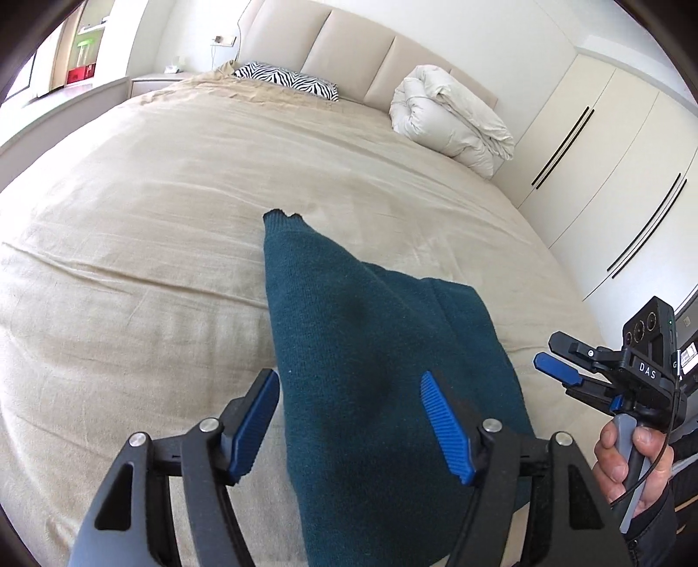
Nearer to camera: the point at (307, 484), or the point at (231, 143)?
The nearer one is the point at (307, 484).

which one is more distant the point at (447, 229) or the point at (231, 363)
The farther one is the point at (447, 229).

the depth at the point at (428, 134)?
The point at (428, 134) sits about 97.6 cm away.

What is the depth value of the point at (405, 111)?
Roughly 104.7 cm from the viewpoint.

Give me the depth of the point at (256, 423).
Roughly 8.1 cm.

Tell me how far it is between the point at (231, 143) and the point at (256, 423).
Estimated: 42.0 cm.

